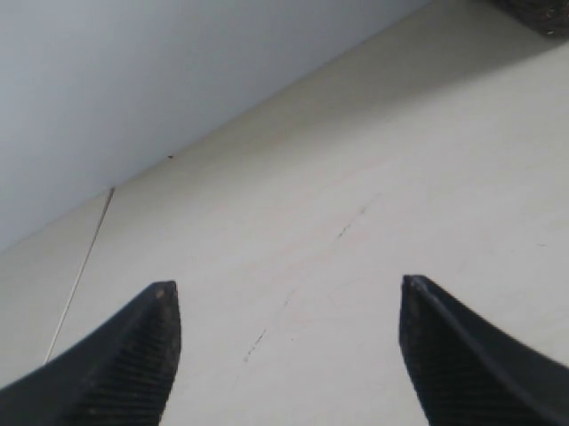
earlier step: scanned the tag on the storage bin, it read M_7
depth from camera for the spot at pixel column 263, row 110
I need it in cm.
65.1 cm
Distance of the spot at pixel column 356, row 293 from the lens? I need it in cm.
32.2 cm
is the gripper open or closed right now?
it's open, with a wide gap between the two dark fingers.
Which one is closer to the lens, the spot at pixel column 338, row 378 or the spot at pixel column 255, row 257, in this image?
the spot at pixel column 338, row 378
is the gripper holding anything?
no, there's nothing between its fingers.
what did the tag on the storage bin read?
it read M_7
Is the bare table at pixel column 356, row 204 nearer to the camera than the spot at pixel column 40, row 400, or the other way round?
the spot at pixel column 40, row 400
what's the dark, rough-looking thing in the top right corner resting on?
it looks to be resting on the pale, flat surface.
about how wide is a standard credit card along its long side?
a standard credit card is about 8.6 cm along its long side.
